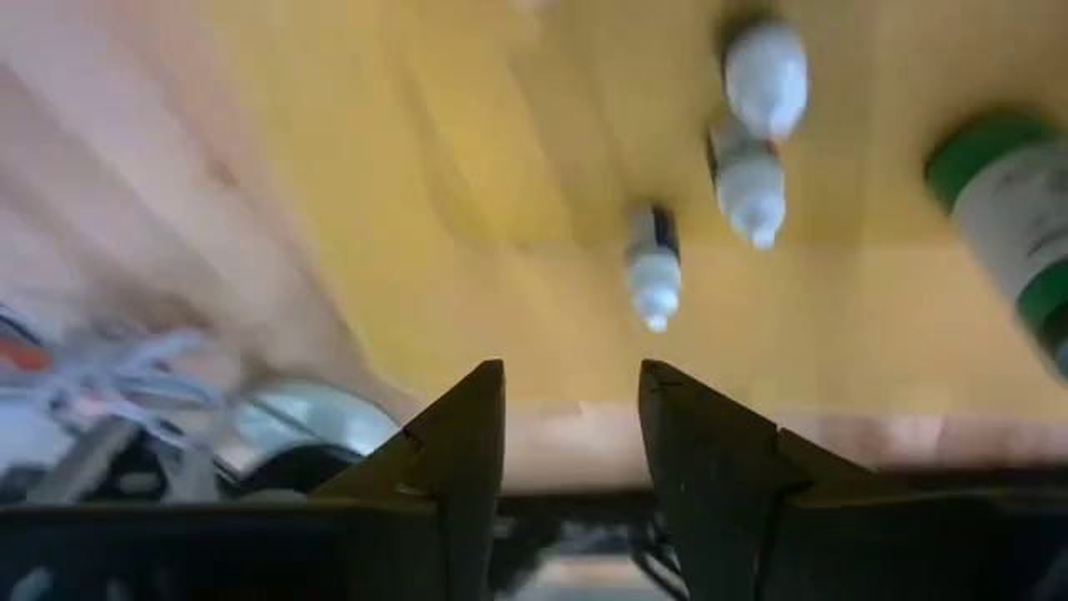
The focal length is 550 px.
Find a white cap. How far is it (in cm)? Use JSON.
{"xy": [765, 72], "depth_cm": 12.2}
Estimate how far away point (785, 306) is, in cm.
22.1
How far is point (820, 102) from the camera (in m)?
0.162
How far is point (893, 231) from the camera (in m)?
0.190
